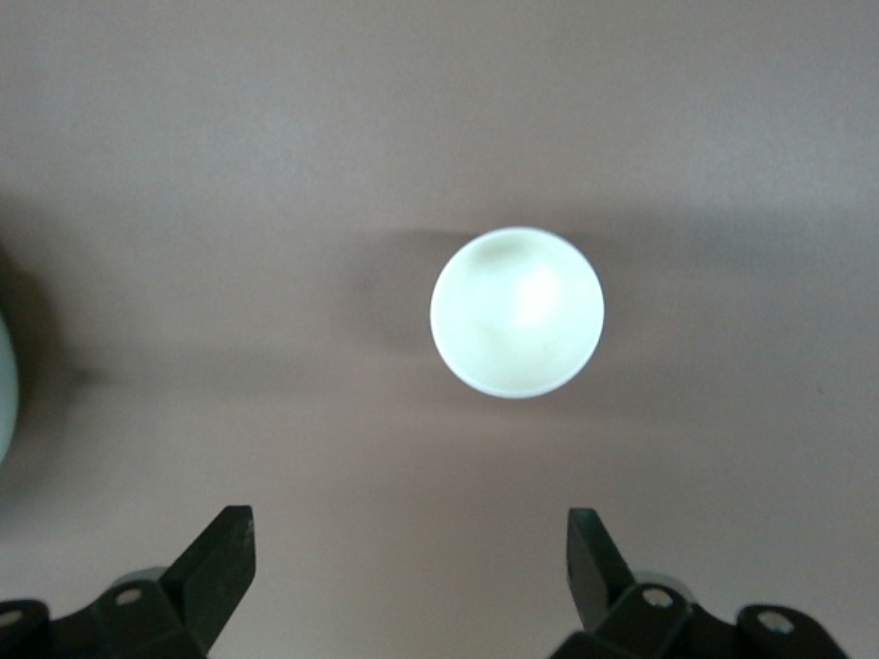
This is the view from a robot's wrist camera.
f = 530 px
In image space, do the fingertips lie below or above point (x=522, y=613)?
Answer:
above
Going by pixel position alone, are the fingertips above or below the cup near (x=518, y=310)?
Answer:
below
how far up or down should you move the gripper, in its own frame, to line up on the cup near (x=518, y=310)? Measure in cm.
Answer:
6.3 cm up
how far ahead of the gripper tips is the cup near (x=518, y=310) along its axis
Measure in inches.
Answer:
5.8 in
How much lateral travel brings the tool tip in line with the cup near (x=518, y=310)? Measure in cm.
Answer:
5.3 cm to the right
